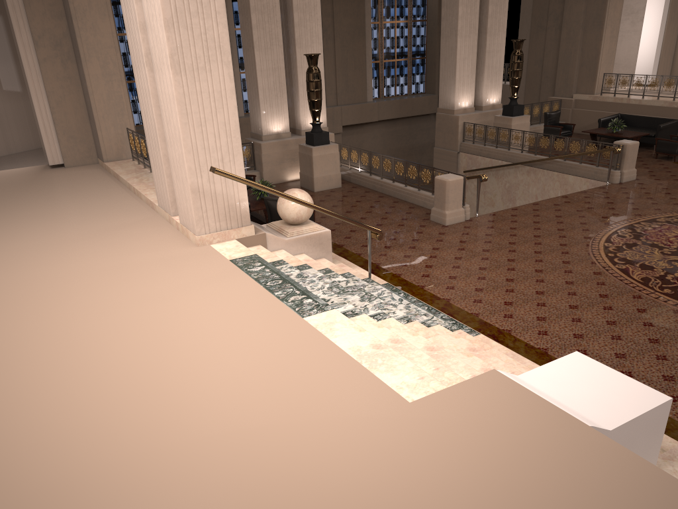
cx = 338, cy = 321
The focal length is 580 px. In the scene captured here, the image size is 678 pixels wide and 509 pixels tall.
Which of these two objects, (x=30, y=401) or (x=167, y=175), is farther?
(x=167, y=175)

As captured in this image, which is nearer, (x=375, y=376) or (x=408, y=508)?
(x=408, y=508)

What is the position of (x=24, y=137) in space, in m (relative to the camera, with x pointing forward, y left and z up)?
(17.54, 9.47, 5.53)

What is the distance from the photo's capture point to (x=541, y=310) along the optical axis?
23.7 feet

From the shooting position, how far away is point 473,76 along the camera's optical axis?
16.1 m

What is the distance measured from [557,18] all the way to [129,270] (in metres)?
17.2

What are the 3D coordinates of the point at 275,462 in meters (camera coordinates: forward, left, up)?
(3.43, 0.37, -0.83)

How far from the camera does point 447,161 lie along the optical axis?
55.0 ft

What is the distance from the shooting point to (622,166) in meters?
12.5

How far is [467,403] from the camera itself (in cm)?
388

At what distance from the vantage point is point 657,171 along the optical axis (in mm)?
13327

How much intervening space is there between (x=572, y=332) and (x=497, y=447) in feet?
12.2

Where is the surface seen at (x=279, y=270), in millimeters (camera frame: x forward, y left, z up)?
(6183, 628, 538)

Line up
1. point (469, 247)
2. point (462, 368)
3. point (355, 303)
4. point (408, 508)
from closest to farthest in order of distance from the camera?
point (408, 508), point (462, 368), point (355, 303), point (469, 247)

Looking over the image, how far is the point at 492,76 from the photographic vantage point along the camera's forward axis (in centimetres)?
1639

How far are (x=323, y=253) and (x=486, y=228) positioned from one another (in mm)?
3631

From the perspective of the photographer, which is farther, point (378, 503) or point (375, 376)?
point (375, 376)

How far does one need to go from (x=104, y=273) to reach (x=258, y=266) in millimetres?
1675

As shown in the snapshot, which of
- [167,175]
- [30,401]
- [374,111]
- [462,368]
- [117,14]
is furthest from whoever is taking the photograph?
[374,111]

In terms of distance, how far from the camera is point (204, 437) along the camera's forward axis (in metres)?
3.67

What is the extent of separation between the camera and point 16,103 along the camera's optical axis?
1714 cm

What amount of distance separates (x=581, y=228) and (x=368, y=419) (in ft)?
25.3

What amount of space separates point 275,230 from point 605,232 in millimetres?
5639
